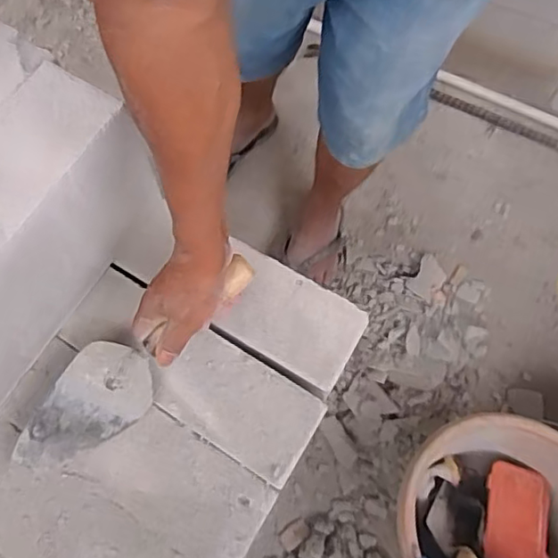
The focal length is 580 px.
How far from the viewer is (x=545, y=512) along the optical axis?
873 millimetres

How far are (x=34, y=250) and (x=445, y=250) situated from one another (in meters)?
0.81

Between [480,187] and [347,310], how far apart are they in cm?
65.2

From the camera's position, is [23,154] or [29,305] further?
[29,305]

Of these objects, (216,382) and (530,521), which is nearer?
(216,382)

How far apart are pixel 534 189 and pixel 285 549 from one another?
0.82 m

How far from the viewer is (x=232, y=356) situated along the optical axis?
2.121 feet

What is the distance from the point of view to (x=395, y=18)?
570 mm

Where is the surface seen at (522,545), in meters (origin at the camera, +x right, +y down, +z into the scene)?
(0.328, 0.360, 0.845)

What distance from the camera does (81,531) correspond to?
0.59m

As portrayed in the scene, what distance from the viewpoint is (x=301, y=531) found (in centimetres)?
95.0

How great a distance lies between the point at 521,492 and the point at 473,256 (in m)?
0.43

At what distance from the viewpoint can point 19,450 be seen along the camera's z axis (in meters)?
0.58

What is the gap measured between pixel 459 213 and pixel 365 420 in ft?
1.50

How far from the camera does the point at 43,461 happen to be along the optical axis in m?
0.59

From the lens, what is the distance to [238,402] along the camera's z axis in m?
0.63

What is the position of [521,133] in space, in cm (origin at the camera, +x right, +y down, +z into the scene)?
(49.8, -30.5, 122.3)

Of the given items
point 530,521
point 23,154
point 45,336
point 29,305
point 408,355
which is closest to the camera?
point 23,154

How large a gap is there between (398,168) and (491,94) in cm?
26.0

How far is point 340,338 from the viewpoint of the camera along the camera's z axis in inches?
25.56

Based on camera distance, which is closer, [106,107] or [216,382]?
[106,107]

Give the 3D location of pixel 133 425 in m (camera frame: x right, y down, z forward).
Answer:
(-0.156, 0.154, 0.619)

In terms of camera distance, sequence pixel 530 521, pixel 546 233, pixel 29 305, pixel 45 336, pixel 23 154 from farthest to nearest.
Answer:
pixel 546 233, pixel 530 521, pixel 45 336, pixel 29 305, pixel 23 154
